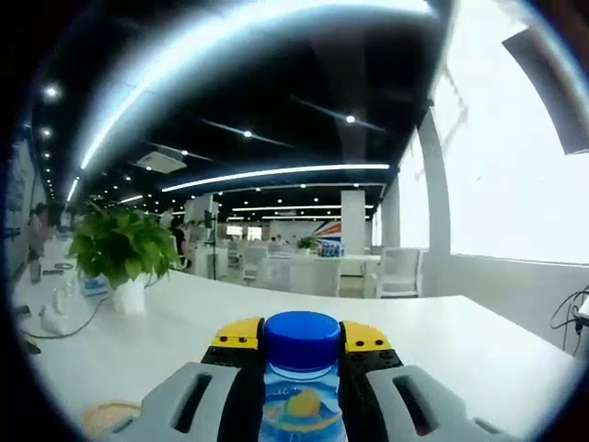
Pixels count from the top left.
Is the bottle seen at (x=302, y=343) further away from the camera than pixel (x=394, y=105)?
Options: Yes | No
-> No
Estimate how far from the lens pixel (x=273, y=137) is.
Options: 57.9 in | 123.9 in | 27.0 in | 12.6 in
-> 123.9 in
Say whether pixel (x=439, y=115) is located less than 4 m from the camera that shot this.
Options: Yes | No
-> Yes
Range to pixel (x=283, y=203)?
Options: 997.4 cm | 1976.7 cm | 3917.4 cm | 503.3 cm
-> 503.3 cm
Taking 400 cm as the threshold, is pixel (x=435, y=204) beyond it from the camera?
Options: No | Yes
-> No
